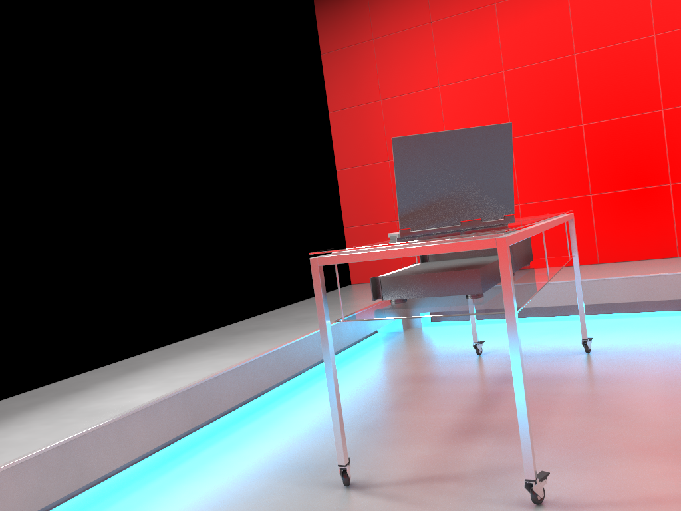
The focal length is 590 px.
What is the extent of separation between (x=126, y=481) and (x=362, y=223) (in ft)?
11.0

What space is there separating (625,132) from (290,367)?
2.91 m

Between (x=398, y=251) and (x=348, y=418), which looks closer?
(x=398, y=251)

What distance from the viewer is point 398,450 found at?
1.94 m

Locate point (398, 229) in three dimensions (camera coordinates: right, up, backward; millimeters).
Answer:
(484, 218, -4901)

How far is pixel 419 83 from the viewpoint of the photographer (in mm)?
4698

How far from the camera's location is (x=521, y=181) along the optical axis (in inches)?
174

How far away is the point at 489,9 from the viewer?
440 centimetres

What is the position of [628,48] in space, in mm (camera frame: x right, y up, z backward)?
(1960, 1408, -4010)

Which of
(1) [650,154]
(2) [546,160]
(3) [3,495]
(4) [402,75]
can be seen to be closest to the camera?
(3) [3,495]

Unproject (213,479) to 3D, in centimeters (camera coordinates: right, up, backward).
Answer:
(-41, -72, -190)

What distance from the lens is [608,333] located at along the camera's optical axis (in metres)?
3.18

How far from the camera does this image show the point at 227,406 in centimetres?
232

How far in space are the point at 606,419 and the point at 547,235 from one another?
2589 mm

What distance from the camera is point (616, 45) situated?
4.04 m

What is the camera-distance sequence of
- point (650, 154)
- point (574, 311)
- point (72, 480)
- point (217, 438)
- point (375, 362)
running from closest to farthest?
point (72, 480)
point (217, 438)
point (375, 362)
point (574, 311)
point (650, 154)

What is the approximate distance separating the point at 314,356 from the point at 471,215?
1476 mm

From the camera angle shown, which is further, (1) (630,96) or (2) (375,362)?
(1) (630,96)

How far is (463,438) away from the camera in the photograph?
1963mm

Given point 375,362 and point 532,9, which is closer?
point 375,362

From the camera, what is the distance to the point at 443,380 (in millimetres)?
2682

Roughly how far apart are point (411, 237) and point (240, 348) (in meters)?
1.31

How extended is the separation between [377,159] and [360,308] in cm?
175
